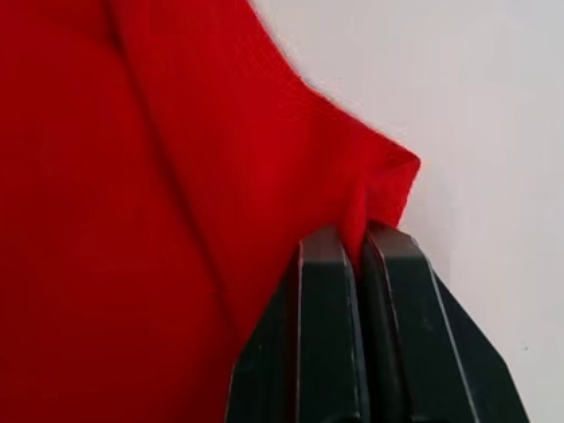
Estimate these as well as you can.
Is the surface at 326,230 nearer the camera than the surface at 328,136, or is it the reverse?
a) the surface at 328,136
b) the surface at 326,230
b
what is distance of the surface at 396,306 to the camera
a) 7 cm
b) 3 cm
a
Estimate the distance that separates the surface at 290,141 and the surface at 286,212. (in cm) Roughly is fine.
2 cm
Is the surface at 286,212 more distant from the camera than 5 cm?
a) Yes
b) No
a
Let me know the depth of the surface at 379,215.
a) 10 cm
b) 25 cm
c) 16 cm
a
What is the distance between the camera and the surface at 290,141?
a) 11 cm
b) 115 cm
c) 24 cm
d) 53 cm
a
I want to know how far the surface at 180,183 is from the camera.
a) 11 cm
b) 7 cm
a
